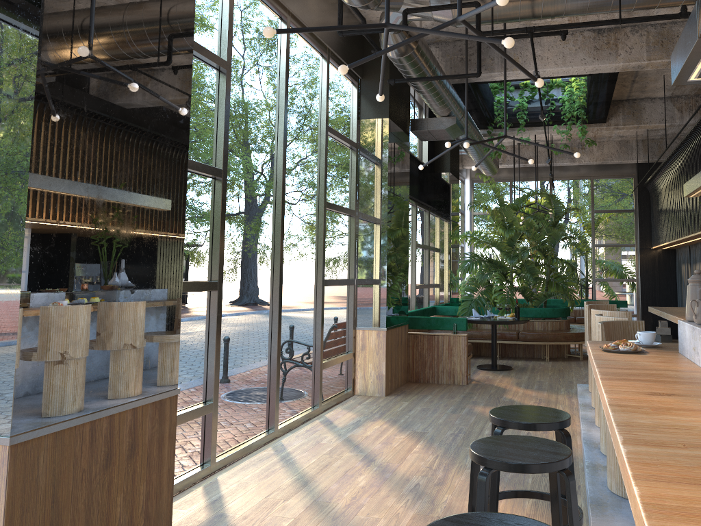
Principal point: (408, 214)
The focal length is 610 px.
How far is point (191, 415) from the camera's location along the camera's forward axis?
13.2 ft

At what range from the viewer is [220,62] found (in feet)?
14.5

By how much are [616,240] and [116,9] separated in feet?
43.3

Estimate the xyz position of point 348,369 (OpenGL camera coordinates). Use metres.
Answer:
(-0.70, -1.80, -7.07)

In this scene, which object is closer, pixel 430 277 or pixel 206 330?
pixel 206 330

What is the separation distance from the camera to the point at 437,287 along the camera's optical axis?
1102 centimetres

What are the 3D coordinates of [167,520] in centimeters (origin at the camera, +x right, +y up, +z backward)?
(-126, -160, -318)

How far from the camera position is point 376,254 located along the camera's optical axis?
719 cm

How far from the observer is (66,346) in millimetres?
2555

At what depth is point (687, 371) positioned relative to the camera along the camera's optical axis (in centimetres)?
226

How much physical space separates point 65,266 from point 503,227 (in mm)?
9004

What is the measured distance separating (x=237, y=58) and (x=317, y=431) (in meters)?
3.27

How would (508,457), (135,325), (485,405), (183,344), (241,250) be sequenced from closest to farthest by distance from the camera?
(508,457) → (135,325) → (183,344) → (241,250) → (485,405)

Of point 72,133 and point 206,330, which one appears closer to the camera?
point 72,133

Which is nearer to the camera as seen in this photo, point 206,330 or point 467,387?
point 206,330

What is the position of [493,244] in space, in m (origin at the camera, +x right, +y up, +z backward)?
(1.56, -0.56, -11.19)

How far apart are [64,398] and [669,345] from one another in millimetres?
2836

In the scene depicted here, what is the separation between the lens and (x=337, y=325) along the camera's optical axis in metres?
6.77

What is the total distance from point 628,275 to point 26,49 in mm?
13701

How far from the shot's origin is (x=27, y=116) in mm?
2422

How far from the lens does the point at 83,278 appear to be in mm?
2652

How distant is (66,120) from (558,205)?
31.9ft

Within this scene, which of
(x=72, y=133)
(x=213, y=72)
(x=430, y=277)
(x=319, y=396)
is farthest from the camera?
(x=430, y=277)
